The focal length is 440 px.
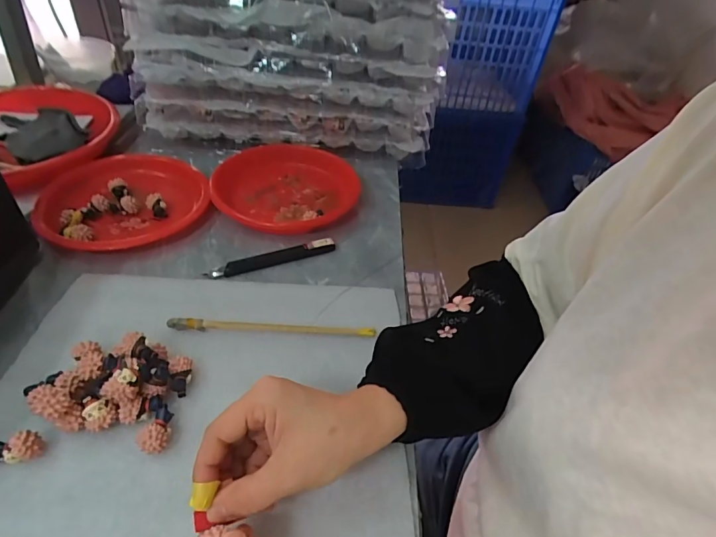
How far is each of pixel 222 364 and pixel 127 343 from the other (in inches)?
2.93

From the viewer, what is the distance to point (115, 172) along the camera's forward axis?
1.766ft

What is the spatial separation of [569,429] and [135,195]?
0.515 metres

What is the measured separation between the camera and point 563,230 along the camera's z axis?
31.4cm

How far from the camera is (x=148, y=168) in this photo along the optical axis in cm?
55.9

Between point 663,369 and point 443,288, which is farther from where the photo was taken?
point 443,288

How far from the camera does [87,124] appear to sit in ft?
2.263

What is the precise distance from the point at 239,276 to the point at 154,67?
1.089 ft

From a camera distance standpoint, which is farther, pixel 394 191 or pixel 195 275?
pixel 394 191

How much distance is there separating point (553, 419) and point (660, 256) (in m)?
0.102

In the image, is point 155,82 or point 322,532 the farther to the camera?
point 155,82

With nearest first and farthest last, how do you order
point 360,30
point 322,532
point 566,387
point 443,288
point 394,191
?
point 566,387 < point 322,532 < point 360,30 < point 394,191 < point 443,288

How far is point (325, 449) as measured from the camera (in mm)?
252

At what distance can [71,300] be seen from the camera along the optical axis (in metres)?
0.407

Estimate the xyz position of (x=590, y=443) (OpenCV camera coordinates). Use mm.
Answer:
(115, 86, 216)

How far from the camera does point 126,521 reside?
278mm

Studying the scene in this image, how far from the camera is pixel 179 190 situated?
0.541 m

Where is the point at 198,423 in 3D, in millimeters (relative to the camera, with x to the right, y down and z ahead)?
(-121, 118, 330)

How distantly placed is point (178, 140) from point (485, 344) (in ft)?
1.715

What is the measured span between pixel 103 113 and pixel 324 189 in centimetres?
39.3

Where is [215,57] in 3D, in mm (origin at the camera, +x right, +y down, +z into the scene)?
(-183, -272, 561)

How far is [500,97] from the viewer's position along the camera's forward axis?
1.762 m

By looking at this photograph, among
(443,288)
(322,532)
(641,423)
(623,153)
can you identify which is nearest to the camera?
(641,423)
